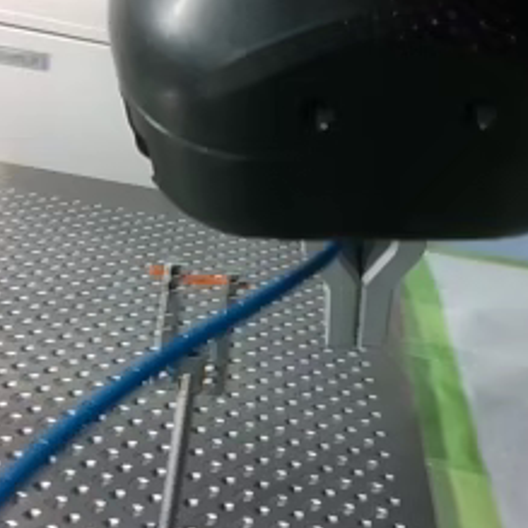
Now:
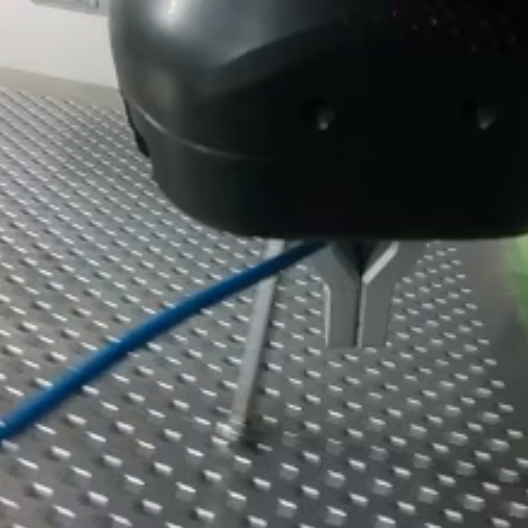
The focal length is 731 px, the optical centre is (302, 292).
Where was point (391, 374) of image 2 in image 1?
[298, 475]
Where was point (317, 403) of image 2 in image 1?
[232, 510]
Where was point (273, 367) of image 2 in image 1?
[195, 475]
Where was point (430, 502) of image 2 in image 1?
out of view
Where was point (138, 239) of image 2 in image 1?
[76, 346]
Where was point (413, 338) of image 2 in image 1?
[319, 435]
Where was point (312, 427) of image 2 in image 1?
out of view
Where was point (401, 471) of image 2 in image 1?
out of view
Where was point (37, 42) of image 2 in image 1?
out of view
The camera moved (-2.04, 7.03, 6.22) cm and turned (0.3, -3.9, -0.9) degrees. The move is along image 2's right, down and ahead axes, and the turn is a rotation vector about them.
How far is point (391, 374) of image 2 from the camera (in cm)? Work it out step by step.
Same point in image 1: (298, 475)
Lens distortion: small
Without the rotation = (298, 475) rotated by (-0.3, 3.9, 0.9) degrees = (345, 480)
Parallax in y = 480 - 374 = 106 px
Pixels from centre = 480 - 292 = 188 px
Depth = (focal length * move down - pixels from centre * move ahead) / parallax = (731 * 7.03 - 188 * 6.22) / 106 = (5138.93 - 1169.36) / 106 = 3969.57 / 106 = 37.4 cm
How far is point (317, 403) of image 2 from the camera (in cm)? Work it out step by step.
Same point in image 1: (232, 510)
Lens distortion: small
Without the rotation = (232, 510) rotated by (-0.3, 3.9, 0.9) degrees = (278, 512)
Parallax in y = 512 - 403 = 109 px
Pixels from centre = 512 - 292 = 220 px
Depth = (focal length * move down - pixels from centre * move ahead) / parallax = (731 * 7.03 - 220 * 6.22) / 109 = (5138.93 - 1368.4) / 109 = 3770.53 / 109 = 34.6 cm
